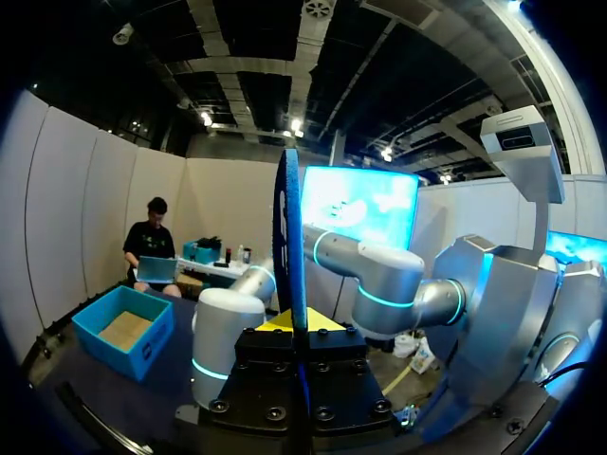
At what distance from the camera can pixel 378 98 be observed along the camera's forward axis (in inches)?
130.74

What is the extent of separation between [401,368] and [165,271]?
8.162 feet

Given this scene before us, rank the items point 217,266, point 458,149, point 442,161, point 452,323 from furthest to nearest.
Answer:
1. point 442,161
2. point 458,149
3. point 217,266
4. point 452,323

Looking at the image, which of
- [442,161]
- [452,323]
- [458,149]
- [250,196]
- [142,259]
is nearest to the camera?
[452,323]

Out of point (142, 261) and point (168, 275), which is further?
point (168, 275)

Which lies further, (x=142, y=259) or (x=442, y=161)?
(x=442, y=161)

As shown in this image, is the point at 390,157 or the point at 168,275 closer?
the point at 168,275

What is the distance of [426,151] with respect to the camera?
4642mm

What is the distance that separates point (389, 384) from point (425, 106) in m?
4.788

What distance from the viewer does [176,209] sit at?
2.442 m

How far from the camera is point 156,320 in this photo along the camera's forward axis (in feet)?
1.721

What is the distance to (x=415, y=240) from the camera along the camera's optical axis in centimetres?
246.0

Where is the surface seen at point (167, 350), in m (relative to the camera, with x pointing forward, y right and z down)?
(0.541, -0.517, 0.454)

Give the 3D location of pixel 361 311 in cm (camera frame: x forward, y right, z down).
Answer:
(35.8, 11.7, 15.4)

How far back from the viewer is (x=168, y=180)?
7.362 feet

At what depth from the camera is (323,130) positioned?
16.413 feet

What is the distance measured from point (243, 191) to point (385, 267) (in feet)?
7.488

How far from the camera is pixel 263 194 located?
2.344 m

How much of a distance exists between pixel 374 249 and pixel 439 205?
2.806 metres

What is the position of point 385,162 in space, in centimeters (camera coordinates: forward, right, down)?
(555.1, 257.7, -214.9)

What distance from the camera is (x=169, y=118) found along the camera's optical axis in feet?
13.063

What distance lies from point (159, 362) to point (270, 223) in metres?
1.979

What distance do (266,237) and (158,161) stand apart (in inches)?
70.97
